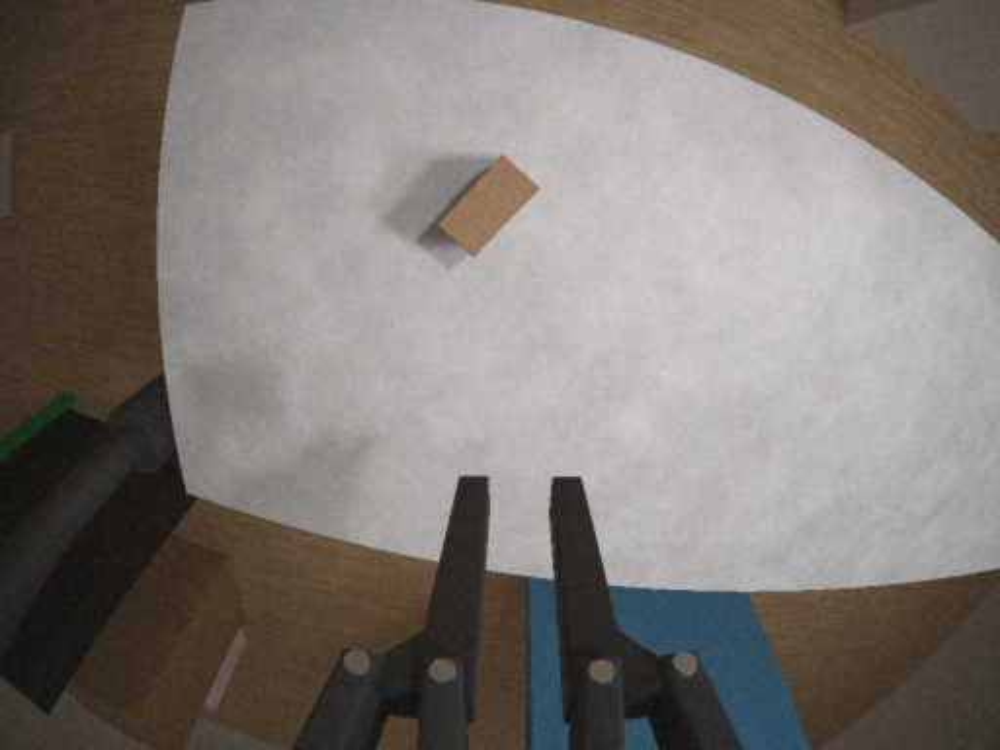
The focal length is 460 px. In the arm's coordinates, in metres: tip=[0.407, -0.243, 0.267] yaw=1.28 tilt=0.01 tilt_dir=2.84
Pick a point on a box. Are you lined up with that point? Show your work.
Box: pixel (489, 206)
Where the gripper would land: (516, 281)
Offset right in the picture: about -0.019 m
Offset up in the picture: about 0.062 m
Picture right, in the arm's axes = (cos(yaw), sin(yaw)) = (cos(1.28), sin(1.28)) = (0.287, 0.958)
Picture up, in the arm's axes = (-sin(yaw), cos(yaw)) = (-0.958, 0.287)
Move = offset right * picture right + offset up * picture up = -0.019 * (0.287, 0.958) + 0.062 * (-0.958, 0.287) = (-0.065, 0.000) m
New position = tip + move = (0.407, -0.243) + (-0.065, 0.000) = (0.342, -0.243) m
Distance to move = sqrt((-0.065)^2 + 0.000^2) = 0.065 m
Lined up (within 0.02 m)? 0.065 >= 0.02, so no
